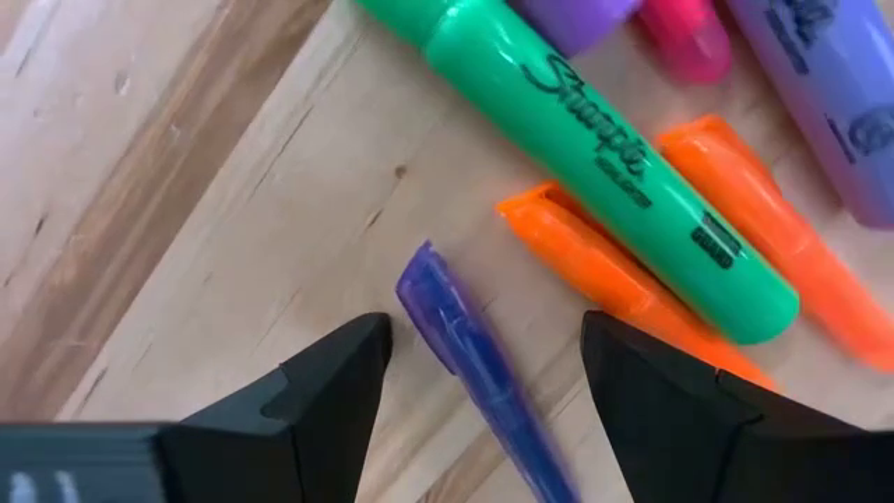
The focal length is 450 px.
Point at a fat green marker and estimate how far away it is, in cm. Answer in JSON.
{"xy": [613, 154], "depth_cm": 7.5}
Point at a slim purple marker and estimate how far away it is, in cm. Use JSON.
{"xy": [475, 370], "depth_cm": 9.0}
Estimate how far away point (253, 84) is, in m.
0.08
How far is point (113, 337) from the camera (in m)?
0.09
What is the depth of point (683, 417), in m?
0.07
